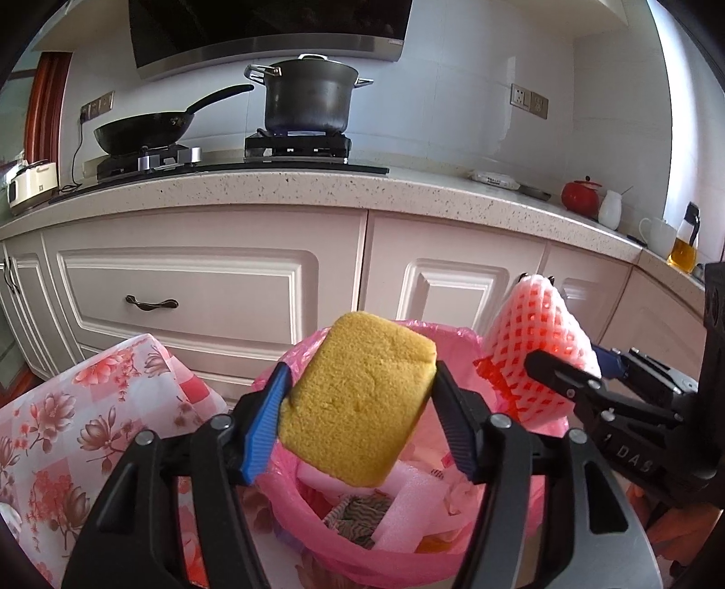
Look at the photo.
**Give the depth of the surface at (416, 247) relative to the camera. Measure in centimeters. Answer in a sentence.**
The camera sees the surface at (416, 247) at a depth of 38 centimeters.

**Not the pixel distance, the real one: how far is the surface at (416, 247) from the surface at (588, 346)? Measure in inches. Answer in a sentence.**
The surface at (416, 247) and the surface at (588, 346) sit about 11 inches from each other.

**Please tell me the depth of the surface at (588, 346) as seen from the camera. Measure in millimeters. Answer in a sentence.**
The depth of the surface at (588, 346) is 132 millimeters.

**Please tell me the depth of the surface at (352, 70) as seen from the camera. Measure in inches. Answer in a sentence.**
Along the camera's viewing axis, the surface at (352, 70) is 17 inches out.

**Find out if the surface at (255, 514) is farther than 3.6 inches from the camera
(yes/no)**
yes

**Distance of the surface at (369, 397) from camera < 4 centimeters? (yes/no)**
no

